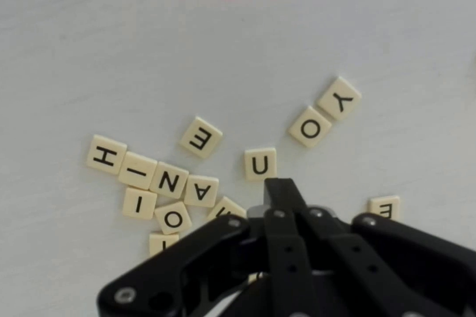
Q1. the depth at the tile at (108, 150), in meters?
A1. 0.176

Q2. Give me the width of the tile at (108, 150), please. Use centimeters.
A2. 1.8

